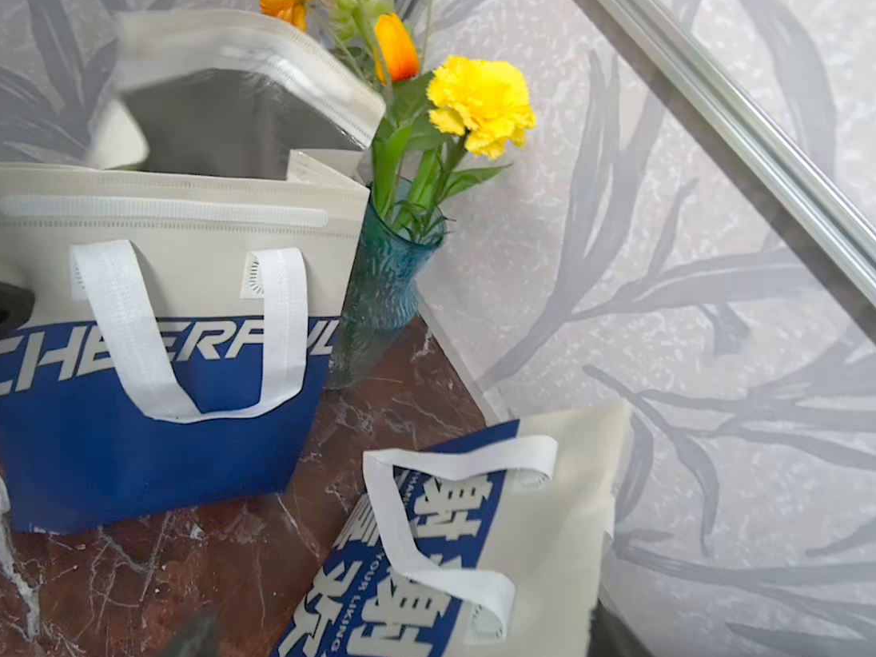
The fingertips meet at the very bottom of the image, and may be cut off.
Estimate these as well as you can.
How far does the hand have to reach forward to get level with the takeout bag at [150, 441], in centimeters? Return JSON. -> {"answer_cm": 20.9}
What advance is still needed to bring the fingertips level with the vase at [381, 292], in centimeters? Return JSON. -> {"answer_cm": 39.2}
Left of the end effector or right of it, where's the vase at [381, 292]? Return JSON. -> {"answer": "left"}
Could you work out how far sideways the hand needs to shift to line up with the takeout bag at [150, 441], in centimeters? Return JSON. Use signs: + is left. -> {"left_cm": 15.9}
